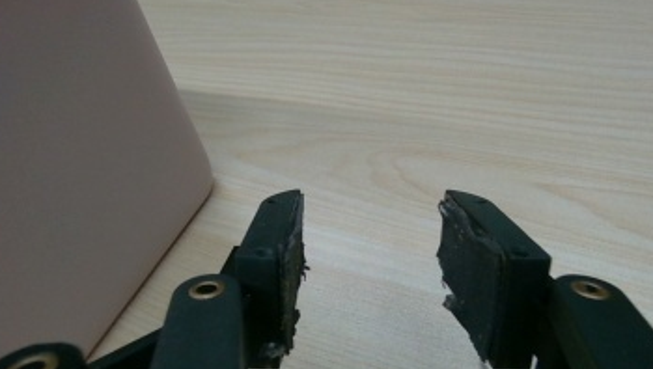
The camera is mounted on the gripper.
What's the distance to point 278,228 from the camera position in mm? Answer: The photo places point 278,228 at a depth of 84 mm.
Would you say point 17,131 is behind point 191,53, depth-wise, from the camera's view? True or false? Answer: False.
I want to know how far point 219,75 is from the camera. Measure in mm. Answer: The camera is separated from point 219,75 by 294 mm.
how far away is point 506,351 from the camera in this shot
Measure in mm. Answer: Point 506,351 lies at roughly 73 mm from the camera.
Which of these is closer to the viewer: point 530,47 or point 15,135? Answer: For point 530,47 versus point 15,135, closer to the camera is point 15,135.
Estimate the distance that separates point 506,351 and point 17,131. Measure in mm. Answer: The distance separating point 506,351 and point 17,131 is roughly 136 mm.
